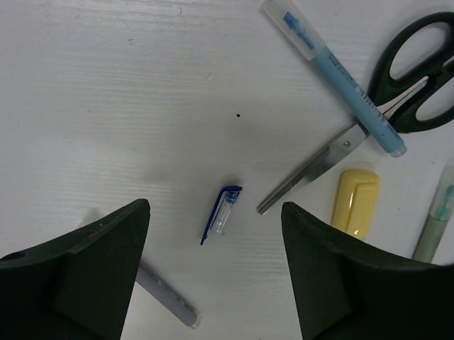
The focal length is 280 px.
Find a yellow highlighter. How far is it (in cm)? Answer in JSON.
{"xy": [356, 202], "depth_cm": 17.8}
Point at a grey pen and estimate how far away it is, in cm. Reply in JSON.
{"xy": [166, 301], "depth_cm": 20.3}
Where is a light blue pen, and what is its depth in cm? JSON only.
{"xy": [344, 74], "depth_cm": 14.8}
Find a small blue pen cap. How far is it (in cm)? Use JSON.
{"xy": [223, 211], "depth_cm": 18.6}
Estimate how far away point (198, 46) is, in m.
0.15
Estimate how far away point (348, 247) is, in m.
0.08
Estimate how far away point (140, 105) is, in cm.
15.7
